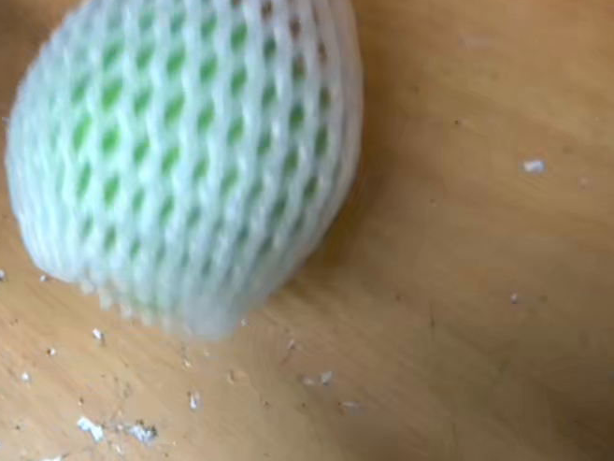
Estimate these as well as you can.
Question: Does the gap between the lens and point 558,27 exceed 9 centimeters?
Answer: yes

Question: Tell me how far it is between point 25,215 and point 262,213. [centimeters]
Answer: Estimated: 5.6 centimeters.

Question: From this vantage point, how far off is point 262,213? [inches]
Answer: About 5.5 inches from the camera.

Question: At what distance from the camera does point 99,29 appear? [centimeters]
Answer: Roughly 13.4 centimeters from the viewpoint.

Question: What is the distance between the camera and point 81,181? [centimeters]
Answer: Approximately 12.9 centimeters.

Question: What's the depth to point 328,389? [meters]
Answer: I'd estimate 0.177 meters.

